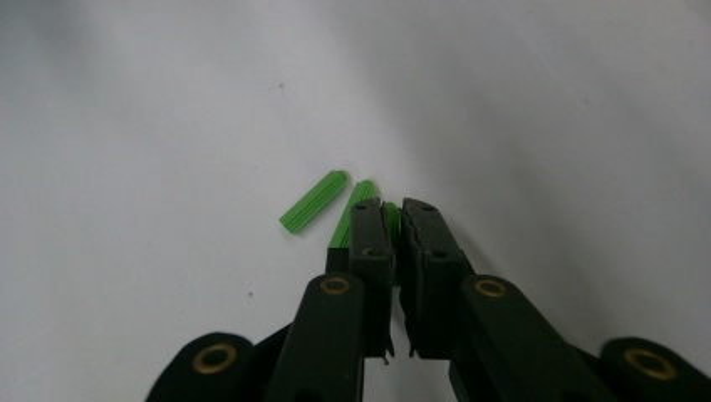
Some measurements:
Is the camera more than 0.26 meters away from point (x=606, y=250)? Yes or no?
No

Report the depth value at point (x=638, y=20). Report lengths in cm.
12.8

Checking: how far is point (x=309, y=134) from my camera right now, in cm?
12.8

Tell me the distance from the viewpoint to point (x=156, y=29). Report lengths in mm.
146

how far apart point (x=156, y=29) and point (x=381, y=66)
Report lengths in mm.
93

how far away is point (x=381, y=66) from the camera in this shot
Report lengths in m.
0.133

